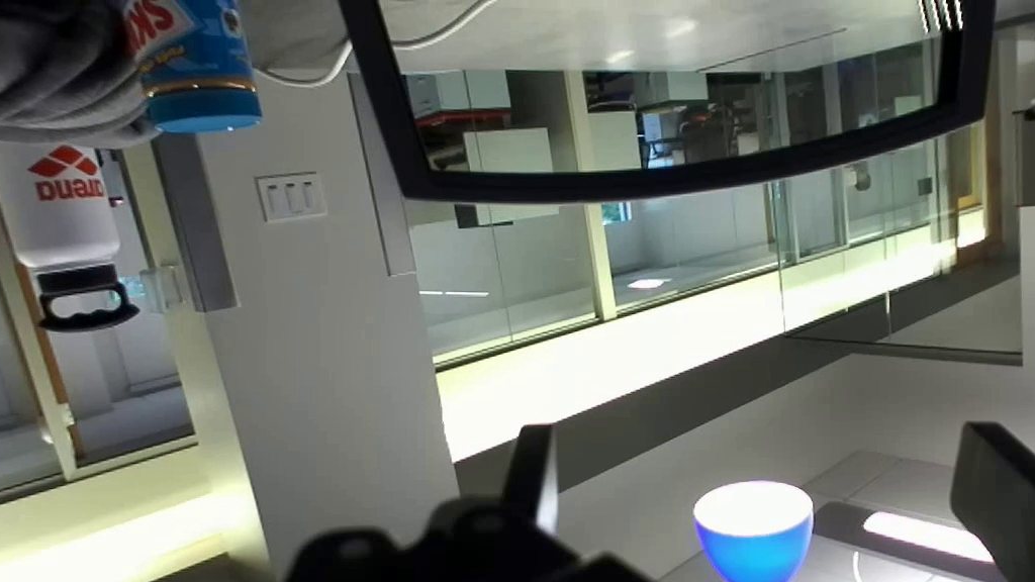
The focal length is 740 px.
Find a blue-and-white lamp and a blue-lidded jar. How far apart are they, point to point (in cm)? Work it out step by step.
Blue-and-white lamp: pixel (754, 542), depth: about 124.8 cm
Blue-lidded jar: pixel (187, 75), depth: about 50.1 cm
Offset across the image: about 72.1 cm
Depth offset = 124.8 - 50.1 = 74.7 cm
Straight-line distance = sqrt(offset across the image^2 + depth offset^2) = sqrt(72.1^2 + 74.7^2) = 103.8 cm
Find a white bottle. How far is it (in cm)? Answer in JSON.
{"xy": [57, 213], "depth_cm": 72.7}
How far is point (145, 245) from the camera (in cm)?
198.1
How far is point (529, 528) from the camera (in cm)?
11.5
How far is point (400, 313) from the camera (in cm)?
210.1
